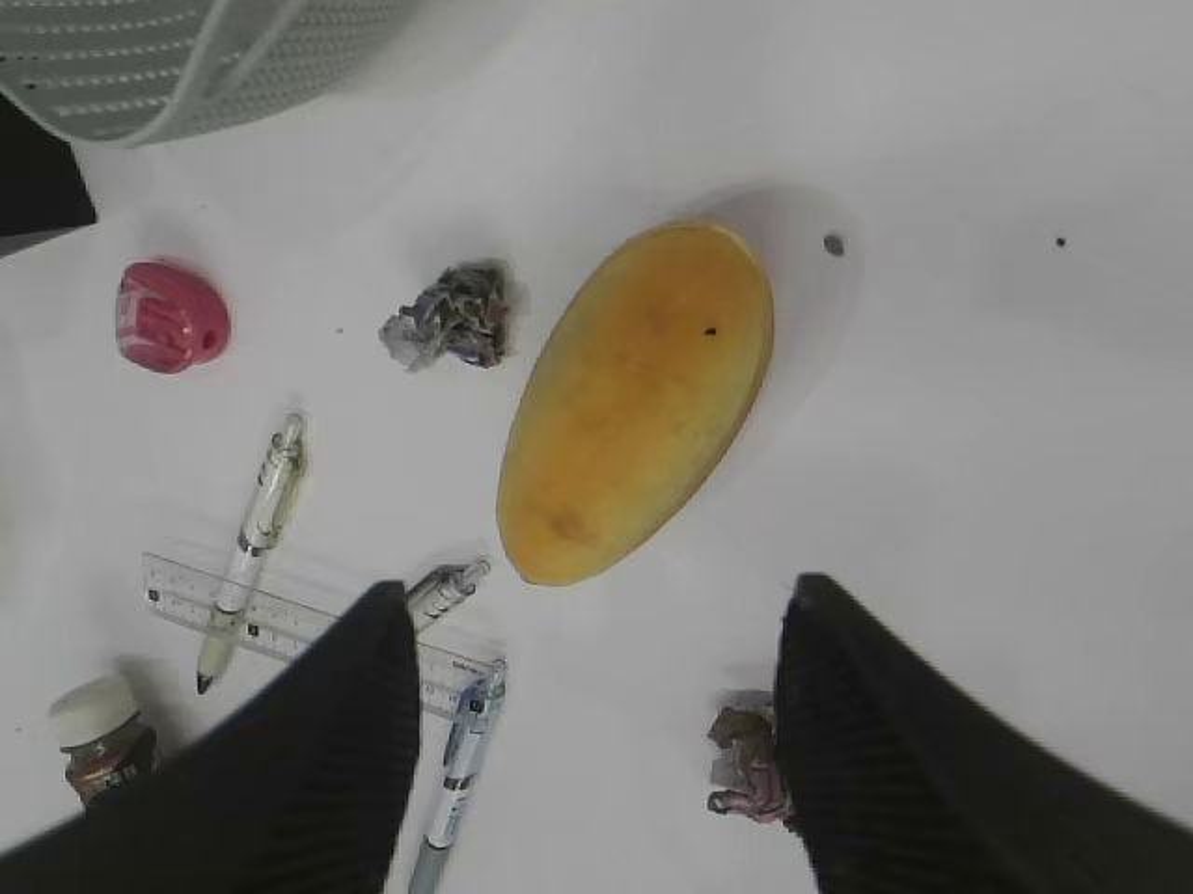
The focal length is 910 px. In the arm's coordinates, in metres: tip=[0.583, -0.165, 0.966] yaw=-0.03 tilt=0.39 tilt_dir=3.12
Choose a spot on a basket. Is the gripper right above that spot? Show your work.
Basket: at (114, 73)
Spot straight below the gripper: (778, 314)
Error right in the image ≈ -0.191 m
Error up in the image ≈ 0.051 m
Image right, in the arm's axes = (cos(yaw), sin(yaw)) = (cos(-0.03), sin(-0.03)) = (1.000, -0.030)
Image up, in the arm's axes = (-sin(yaw), cos(yaw)) = (0.030, 1.000)
Move = error right · image right + error up · image up = -0.191 · (1.000, -0.030) + 0.051 · (0.030, 1.000) = (-0.189, 0.057) m
New position = tip + move = (0.583, -0.165) + (-0.189, 0.057) = (0.394, -0.108) m
Length of the move = √((-0.189)² + 0.057²) = 0.197 m
Lined up (within 0.02 m)? 0.197 ≥ 0.02, so no
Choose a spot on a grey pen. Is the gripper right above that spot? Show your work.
Grey pen: at (478, 708)
Spot straight below the gripper: (778, 314)
Error right in the image ≈ -0.104 m
Error up in the image ≈ -0.176 m
Image right, in the arm's axes = (cos(yaw), sin(yaw)) = (cos(-0.03), sin(-0.03)) = (1.000, -0.030)
Image up, in the arm's axes = (-sin(yaw), cos(yaw)) = (0.030, 1.000)
Move = error right · image right + error up · image up = -0.104 · (1.000, -0.030) + (-0.176) · (0.030, 1.000) = (-0.109, -0.173) m
New position = tip + move = (0.583, -0.165) + (-0.109, -0.173) = (0.474, -0.338) m
Length of the move = √((-0.109)² + (-0.173)²) = 0.204 m
Lined up (within 0.02 m)? 0.204 ≥ 0.02, so no
